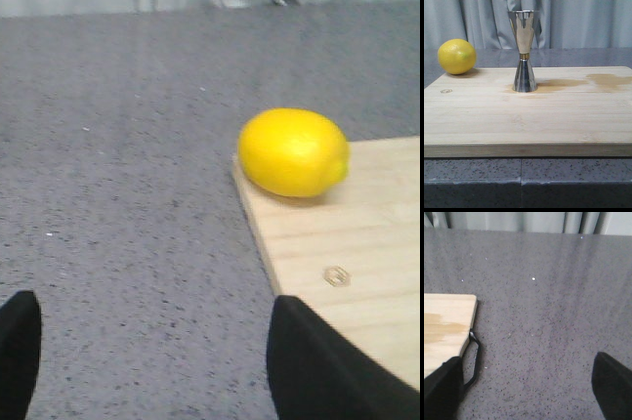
**tool tip to the pale wooden board located at (373, 268), distance please
Report lengths in inches. Number only.**
10.4

